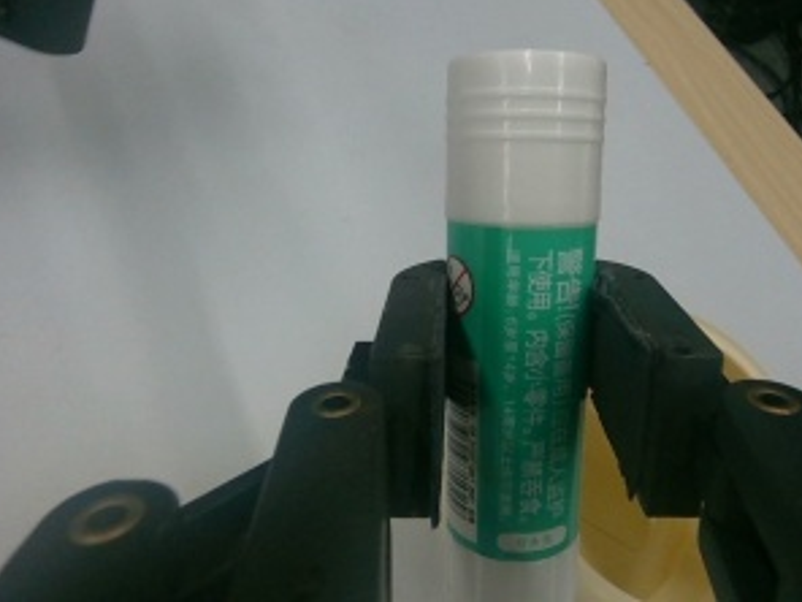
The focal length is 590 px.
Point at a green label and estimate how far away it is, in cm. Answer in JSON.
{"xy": [518, 269], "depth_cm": 8.8}
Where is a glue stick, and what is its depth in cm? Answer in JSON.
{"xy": [526, 93], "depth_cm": 8.4}
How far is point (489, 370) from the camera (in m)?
0.092
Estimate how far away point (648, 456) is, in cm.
7.6
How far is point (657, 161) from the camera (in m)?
0.348
